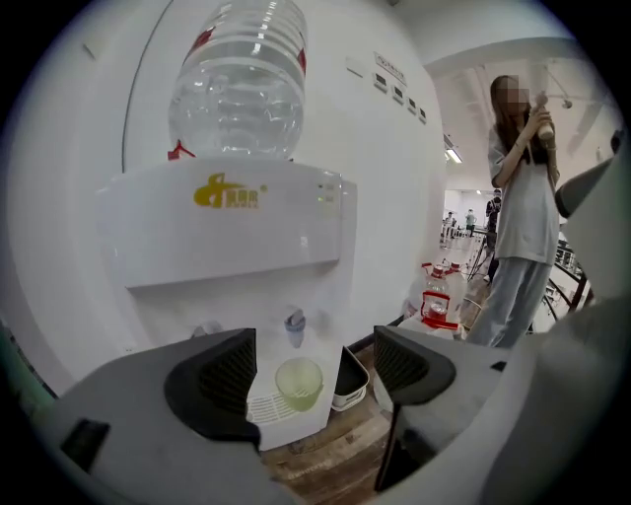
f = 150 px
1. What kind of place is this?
It is an indoor space with white walls and a wood-look floor.
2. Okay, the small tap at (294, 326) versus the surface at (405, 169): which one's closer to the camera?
small tap at (294, 326)
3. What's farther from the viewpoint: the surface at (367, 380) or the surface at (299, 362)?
surface at (367, 380)
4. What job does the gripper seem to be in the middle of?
Getting water from a dispenser
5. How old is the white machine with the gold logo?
Can't tell from the photo
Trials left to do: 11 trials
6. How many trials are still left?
There are 11 trials left to do.
